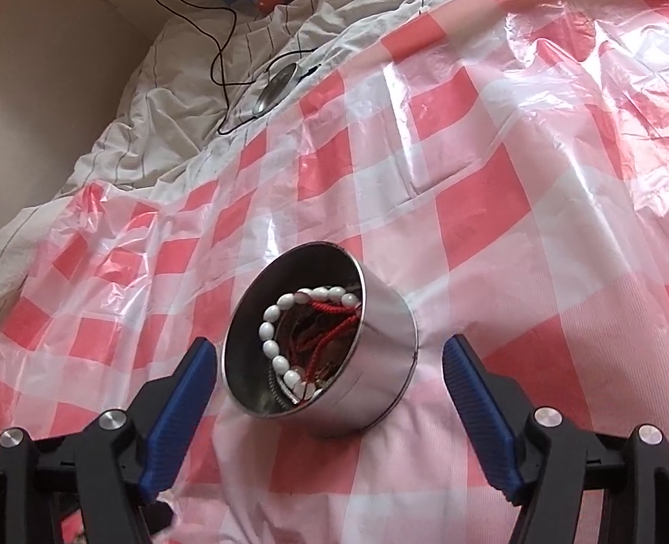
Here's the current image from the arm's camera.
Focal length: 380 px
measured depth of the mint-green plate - mint-green plate not found
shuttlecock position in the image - can't see any shuttlecock
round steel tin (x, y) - x=364, y=377
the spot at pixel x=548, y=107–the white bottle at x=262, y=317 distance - not in the image
